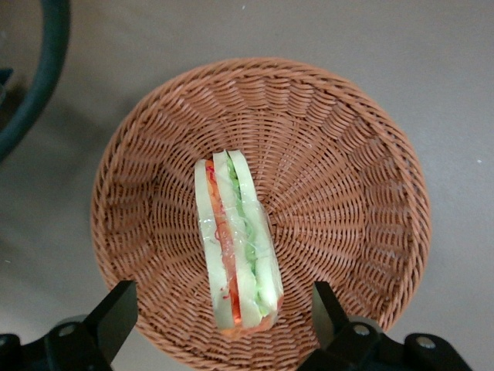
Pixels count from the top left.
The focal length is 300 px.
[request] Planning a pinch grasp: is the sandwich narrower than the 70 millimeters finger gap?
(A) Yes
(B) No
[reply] (A)
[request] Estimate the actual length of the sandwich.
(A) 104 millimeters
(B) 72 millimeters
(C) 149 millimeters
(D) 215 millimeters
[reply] (C)
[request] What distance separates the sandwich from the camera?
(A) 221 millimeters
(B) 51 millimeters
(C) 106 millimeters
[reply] (A)
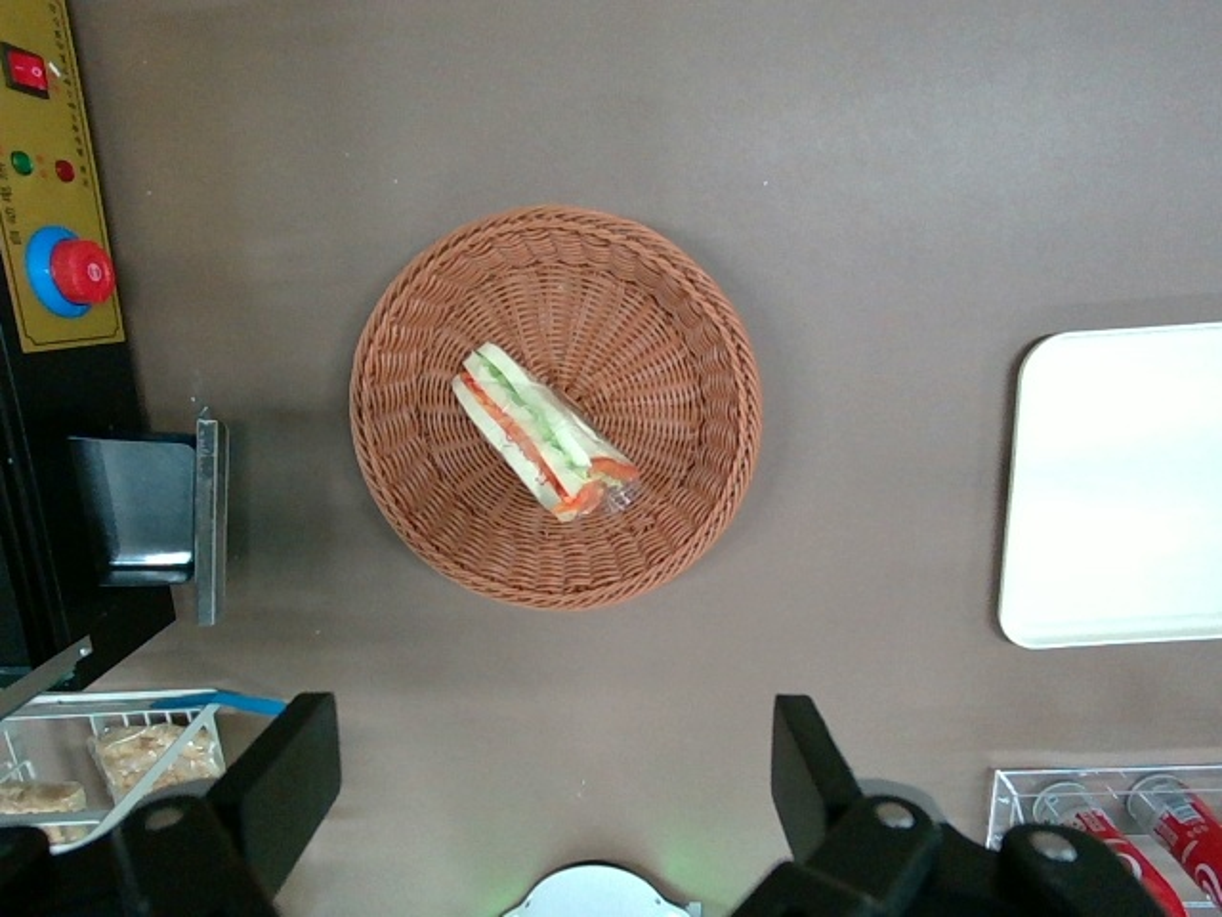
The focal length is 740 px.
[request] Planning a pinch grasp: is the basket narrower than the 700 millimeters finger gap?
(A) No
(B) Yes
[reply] (B)
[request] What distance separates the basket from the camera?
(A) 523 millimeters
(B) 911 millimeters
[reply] (A)
